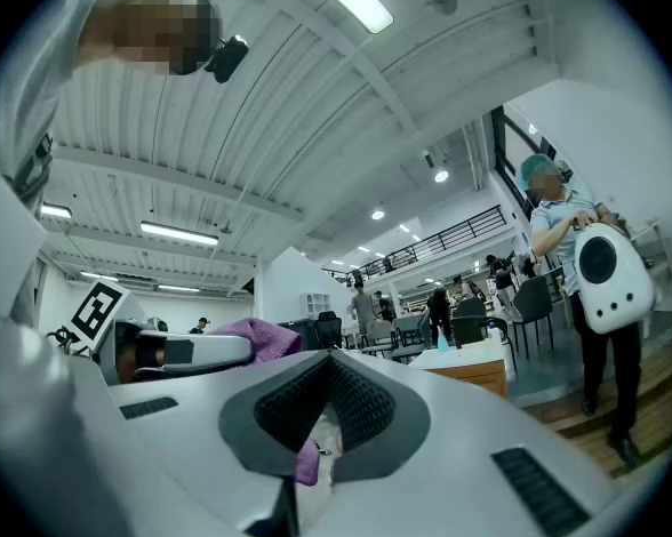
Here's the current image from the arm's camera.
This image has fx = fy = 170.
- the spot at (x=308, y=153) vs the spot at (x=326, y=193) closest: spot at (x=308, y=153)
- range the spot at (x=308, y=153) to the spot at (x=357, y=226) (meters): 4.42
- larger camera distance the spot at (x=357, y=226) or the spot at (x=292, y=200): spot at (x=357, y=226)
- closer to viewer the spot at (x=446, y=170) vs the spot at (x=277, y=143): spot at (x=277, y=143)
